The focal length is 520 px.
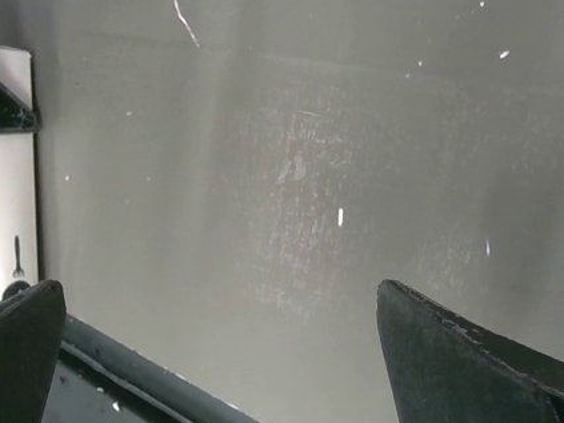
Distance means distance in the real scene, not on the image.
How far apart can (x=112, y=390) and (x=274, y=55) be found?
23.8cm

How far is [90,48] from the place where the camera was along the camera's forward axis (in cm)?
31.0

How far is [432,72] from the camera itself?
21.2cm

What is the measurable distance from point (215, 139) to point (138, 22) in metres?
0.085

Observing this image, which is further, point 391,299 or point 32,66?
point 32,66

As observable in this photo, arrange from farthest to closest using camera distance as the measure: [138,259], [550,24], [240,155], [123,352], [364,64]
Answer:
[123,352] > [138,259] > [240,155] > [364,64] > [550,24]

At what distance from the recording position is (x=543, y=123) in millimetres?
195

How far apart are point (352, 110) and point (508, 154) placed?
6.5cm

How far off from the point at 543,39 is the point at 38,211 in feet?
1.034

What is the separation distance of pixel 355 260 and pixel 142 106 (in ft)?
0.492

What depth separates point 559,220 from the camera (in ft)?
0.642

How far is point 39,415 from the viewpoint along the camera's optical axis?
0.124 m

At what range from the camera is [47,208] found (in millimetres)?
348

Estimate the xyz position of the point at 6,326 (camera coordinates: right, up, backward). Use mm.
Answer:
(-58, -24, -104)

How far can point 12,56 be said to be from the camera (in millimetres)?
332

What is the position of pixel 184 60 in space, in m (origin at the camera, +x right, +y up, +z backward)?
(-0.052, 0.080, -0.274)

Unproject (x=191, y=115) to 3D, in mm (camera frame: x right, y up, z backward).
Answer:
(-48, 51, -276)

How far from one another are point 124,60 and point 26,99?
0.092 m

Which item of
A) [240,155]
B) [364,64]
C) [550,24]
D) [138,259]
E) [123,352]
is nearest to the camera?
[550,24]

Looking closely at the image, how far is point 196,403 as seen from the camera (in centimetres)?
30.6

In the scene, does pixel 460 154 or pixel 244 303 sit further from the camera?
pixel 244 303

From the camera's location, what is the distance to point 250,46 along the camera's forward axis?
253mm

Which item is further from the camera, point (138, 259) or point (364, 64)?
point (138, 259)
